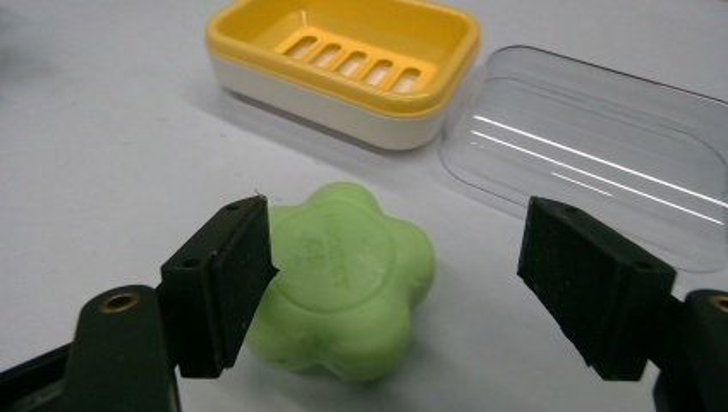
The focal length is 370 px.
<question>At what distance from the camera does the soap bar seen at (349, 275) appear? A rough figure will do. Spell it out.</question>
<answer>four inches</answer>
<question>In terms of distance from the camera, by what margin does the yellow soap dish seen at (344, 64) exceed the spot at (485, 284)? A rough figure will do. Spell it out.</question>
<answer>three inches</answer>
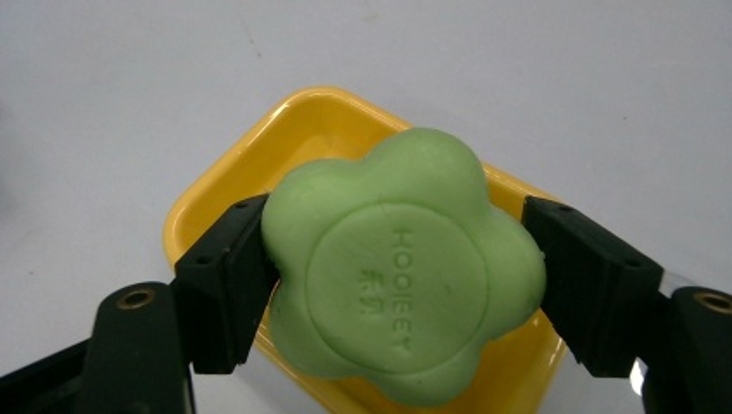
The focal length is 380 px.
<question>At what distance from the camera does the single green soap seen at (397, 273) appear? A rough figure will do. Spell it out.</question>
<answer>three inches</answer>
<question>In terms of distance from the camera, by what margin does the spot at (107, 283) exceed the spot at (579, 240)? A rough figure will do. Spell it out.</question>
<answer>three inches</answer>
